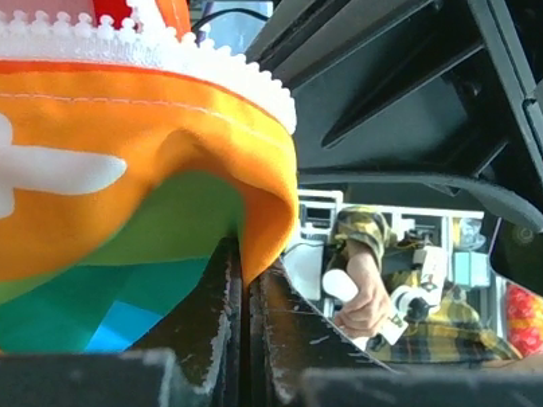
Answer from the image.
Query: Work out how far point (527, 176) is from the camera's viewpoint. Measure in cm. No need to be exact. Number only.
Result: 18
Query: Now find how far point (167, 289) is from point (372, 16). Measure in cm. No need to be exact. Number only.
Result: 8
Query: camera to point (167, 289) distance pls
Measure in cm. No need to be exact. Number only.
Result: 13
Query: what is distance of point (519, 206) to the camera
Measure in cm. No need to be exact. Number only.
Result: 18
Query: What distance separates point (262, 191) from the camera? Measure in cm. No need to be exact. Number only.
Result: 12
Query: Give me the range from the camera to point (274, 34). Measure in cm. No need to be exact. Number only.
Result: 17
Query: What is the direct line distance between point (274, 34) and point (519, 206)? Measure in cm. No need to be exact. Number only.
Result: 9
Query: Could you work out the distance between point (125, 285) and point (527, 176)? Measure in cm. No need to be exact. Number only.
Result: 13
